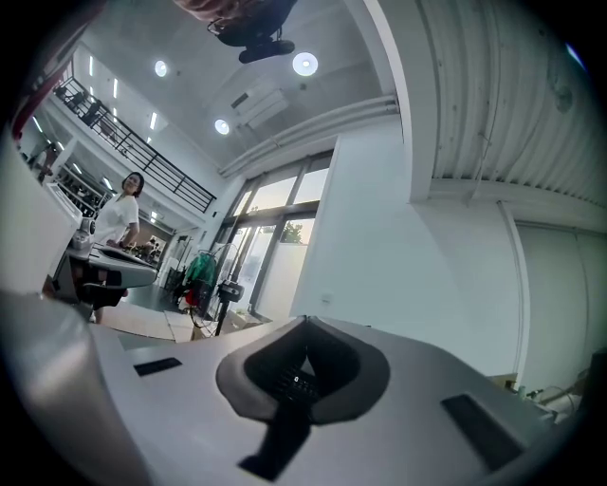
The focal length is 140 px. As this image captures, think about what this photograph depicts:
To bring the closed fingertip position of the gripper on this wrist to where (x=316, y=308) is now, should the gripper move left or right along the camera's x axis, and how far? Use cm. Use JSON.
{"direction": "right", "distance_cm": 11.2}

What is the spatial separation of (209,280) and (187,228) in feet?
8.89

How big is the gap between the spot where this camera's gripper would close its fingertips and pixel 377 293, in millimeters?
1375

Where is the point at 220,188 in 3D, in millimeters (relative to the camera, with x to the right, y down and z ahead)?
(-3327, -2200, 4887)

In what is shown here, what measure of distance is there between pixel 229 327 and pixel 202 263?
2085 millimetres

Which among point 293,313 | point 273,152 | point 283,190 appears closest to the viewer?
point 293,313

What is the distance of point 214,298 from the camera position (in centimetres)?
299.8

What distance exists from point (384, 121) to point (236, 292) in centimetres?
406.2

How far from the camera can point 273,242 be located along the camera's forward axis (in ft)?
8.84

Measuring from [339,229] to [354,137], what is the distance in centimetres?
230.7

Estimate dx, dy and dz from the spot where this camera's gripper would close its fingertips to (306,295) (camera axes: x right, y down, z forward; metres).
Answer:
(0.013, 0.515, 1.458)

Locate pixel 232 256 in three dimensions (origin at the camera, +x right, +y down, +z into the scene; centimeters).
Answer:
(-175.1, 27.8, 320.6)

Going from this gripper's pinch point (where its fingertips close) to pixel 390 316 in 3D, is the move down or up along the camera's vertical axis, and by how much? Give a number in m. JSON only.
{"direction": "down", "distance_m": 0.580}

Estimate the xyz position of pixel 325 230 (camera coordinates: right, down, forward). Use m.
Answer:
(0.251, -0.192, 1.832)

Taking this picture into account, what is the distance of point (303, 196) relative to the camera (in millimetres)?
2890

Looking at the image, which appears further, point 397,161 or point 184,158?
point 184,158

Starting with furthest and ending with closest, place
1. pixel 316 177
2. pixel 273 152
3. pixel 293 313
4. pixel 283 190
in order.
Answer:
pixel 273 152
pixel 283 190
pixel 316 177
pixel 293 313

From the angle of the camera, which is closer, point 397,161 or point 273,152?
point 397,161

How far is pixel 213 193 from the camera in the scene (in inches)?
183.74

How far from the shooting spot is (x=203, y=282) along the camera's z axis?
9.429ft

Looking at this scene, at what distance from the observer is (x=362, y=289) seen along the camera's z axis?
1.32 m

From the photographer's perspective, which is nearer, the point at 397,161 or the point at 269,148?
the point at 397,161

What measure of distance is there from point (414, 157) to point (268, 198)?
126.49 inches

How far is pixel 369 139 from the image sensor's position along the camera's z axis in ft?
7.49

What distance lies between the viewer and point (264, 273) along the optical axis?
2.49 meters

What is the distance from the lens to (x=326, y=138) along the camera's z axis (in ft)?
9.83

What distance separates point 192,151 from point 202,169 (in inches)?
32.12
